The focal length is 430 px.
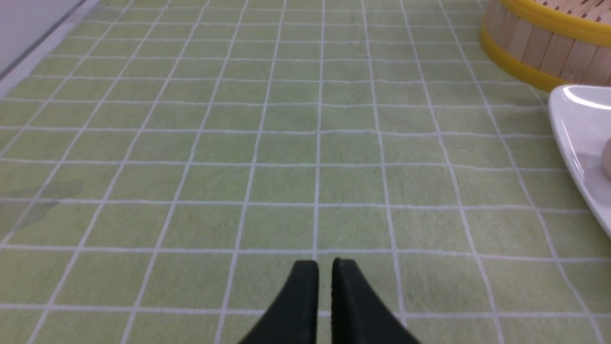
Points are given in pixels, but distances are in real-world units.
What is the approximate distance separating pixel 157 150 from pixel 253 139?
0.244 feet

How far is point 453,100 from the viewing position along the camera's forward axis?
1.258 feet

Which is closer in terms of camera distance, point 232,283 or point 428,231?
point 232,283

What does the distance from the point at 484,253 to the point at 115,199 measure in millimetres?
243

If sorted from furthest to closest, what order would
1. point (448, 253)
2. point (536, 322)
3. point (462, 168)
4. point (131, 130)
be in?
point (131, 130) → point (462, 168) → point (448, 253) → point (536, 322)

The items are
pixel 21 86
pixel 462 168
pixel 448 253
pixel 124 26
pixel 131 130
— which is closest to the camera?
pixel 448 253

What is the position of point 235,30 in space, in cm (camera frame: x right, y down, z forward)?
(-8.2, -16.6, 48.8)

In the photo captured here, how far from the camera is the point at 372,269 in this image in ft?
0.832

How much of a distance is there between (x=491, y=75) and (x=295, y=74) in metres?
0.187

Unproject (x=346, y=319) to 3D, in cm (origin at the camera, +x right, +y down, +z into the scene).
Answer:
(0.8, 2.8, 8.6)

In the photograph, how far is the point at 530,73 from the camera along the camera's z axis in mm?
398

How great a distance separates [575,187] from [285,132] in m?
0.215

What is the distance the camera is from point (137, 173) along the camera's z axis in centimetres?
31.6

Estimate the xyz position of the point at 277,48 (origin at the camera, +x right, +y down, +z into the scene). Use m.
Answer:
(-0.032, -0.137, 0.457)

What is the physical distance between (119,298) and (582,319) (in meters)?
0.251

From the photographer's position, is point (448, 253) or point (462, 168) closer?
point (448, 253)

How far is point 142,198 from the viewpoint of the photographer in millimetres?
298

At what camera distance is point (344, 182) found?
12.12 inches

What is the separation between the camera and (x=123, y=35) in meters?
0.480

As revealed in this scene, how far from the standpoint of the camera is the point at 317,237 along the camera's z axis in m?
0.272

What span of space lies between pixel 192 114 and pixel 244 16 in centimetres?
20.4

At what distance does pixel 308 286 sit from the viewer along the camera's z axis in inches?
3.83
